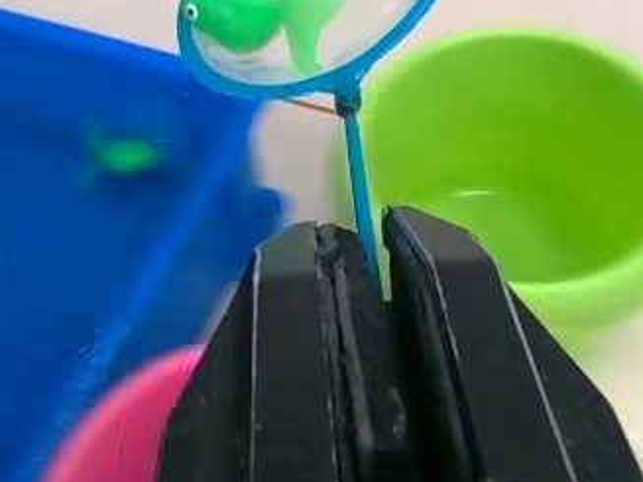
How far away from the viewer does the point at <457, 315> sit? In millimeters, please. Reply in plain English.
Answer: Measured from the camera, the point at <457, 315> is 68 mm away.
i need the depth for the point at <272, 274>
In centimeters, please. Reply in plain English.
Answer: The depth of the point at <272, 274> is 7.6 cm.
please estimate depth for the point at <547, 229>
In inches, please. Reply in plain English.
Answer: The camera sees the point at <547, 229> at a depth of 12.0 in.
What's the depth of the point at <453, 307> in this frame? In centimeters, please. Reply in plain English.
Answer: Relative to the camera, the point at <453, 307> sits at a depth of 6.9 cm.
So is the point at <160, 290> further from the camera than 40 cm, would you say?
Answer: no
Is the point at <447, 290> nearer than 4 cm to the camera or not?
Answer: no
